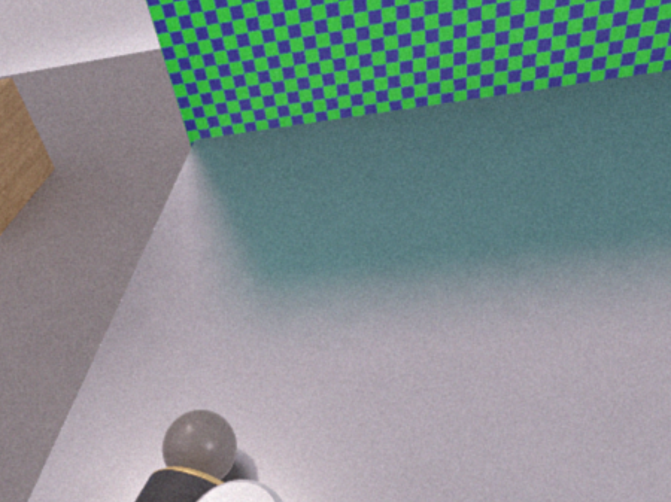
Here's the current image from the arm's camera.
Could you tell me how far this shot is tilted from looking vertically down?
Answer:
Approx. 55 degrees.
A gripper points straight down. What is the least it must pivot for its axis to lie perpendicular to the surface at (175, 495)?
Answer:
Approx. 2 degrees.
